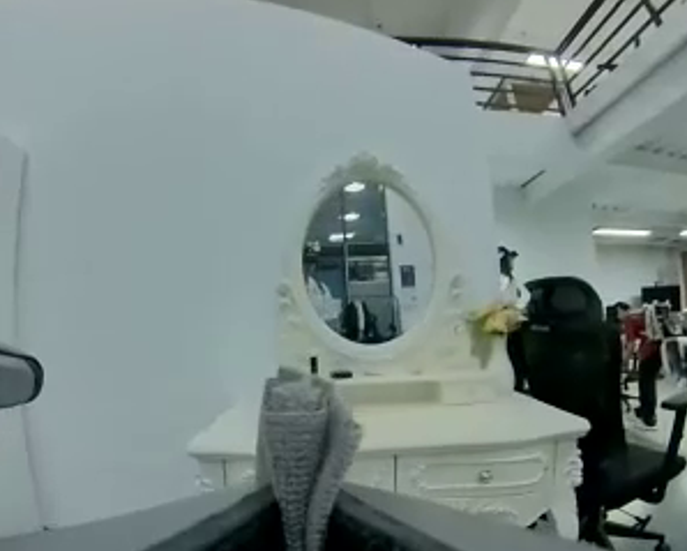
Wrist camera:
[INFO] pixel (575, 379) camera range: 983 mm
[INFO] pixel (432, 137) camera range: 1268 mm
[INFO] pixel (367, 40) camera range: 1341 mm
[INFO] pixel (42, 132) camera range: 1231 mm
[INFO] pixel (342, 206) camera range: 1240 mm
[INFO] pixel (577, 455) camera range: 727 mm
